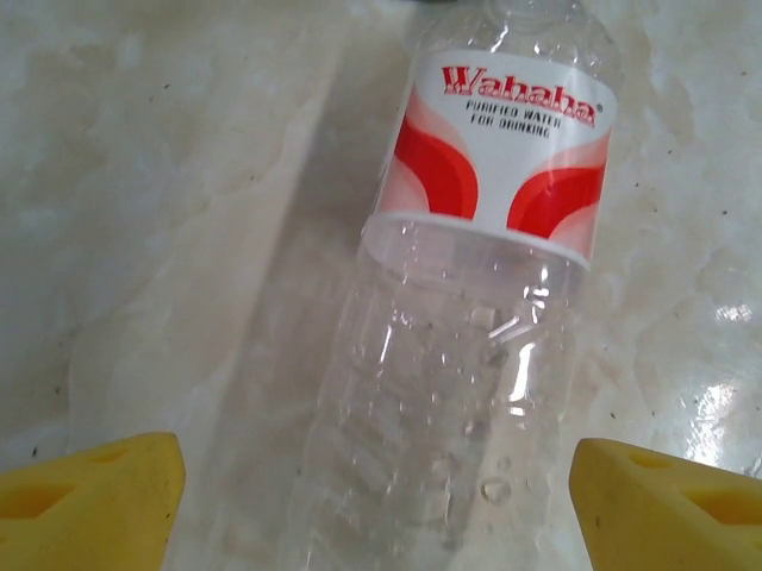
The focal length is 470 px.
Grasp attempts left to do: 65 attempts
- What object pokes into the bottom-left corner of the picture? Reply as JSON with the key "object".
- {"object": "yellow gripper finger"}
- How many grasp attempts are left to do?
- 65 attempts
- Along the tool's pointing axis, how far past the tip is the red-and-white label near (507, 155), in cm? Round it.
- 4 cm
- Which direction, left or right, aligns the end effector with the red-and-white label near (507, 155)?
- Right
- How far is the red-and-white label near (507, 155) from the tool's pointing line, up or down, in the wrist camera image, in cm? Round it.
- Up by 5 cm
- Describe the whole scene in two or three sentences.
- A clear plastic Wahaha water bottle with a red-and-white label lies on a shiny, marble-patterned surface. Two yellow gripper fingers reach in from the lower left and lower right corners. Light reflects off the surface on the right side.
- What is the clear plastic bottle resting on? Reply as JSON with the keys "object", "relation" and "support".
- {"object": "clear plastic bottle", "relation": "on", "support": "shiny marble-patterned surface"}
